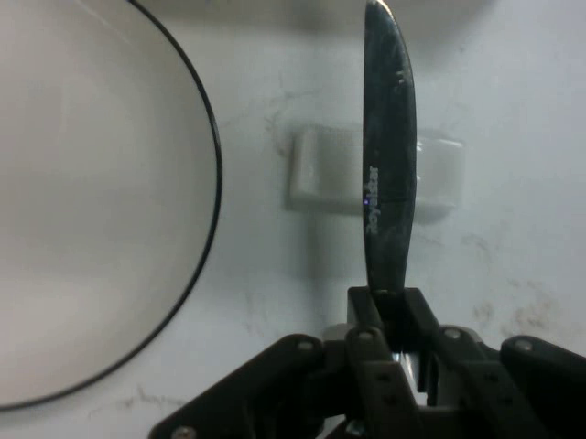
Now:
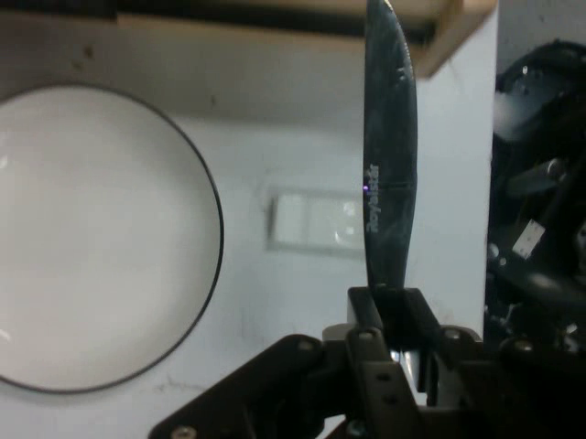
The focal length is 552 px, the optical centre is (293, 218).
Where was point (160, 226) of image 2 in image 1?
[132, 170]
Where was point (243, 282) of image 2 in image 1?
[250, 253]
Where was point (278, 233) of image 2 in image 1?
[301, 186]
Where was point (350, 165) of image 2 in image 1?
hidden
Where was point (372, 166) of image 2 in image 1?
moved
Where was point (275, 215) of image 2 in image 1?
[297, 157]
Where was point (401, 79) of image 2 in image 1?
moved
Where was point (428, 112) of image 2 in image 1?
[515, 20]
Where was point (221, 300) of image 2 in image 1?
[218, 278]
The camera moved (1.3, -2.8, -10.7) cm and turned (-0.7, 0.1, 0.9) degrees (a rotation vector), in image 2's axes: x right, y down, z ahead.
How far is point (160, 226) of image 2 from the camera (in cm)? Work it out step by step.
In image 1: (132, 170)
Lens distortion: small
Corrected for the turn = (132, 170) rotated by (0.7, -0.1, -0.9) degrees = (130, 166)
Disparity in y = 166 - 226 = -60 px
Pixels from centre = 166 - 218 = -52 px
Depth = (focal length × move down - pixels from centre × move ahead) / disparity = (552 × (-2.8) - (-52) × (-10.7)) / (-60) = (-1545.6 - 556.4) / (-60) = -2102 / (-60) = 35.0 cm
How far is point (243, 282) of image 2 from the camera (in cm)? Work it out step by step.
In image 1: (250, 253)
Lens distortion: small
Corrected for the turn = (250, 253) rotated by (0.7, -0.1, -0.9) degrees = (250, 247)
Disparity in y = 247 - 282 = -35 px
Pixels from centre = 247 - 218 = 29 px
Depth = (focal length × move down - pixels from centre × move ahead) / disparity = (552 × (-2.8) - 29 × (-10.7)) / (-35) = (-1545.6 - (-310.3)) / (-35) = -1235.3 / (-35) = 35.3 cm
